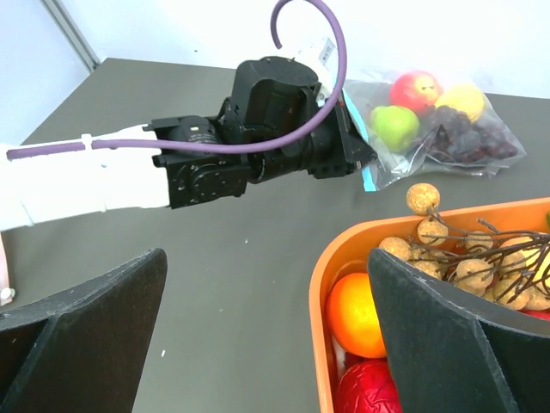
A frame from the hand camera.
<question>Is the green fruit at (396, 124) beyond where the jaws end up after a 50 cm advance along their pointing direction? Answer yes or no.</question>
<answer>No.</answer>
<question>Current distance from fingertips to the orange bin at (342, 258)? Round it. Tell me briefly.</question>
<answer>17 cm from the fingertips.</answer>
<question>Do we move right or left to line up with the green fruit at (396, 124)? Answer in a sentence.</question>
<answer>The answer is right.</answer>
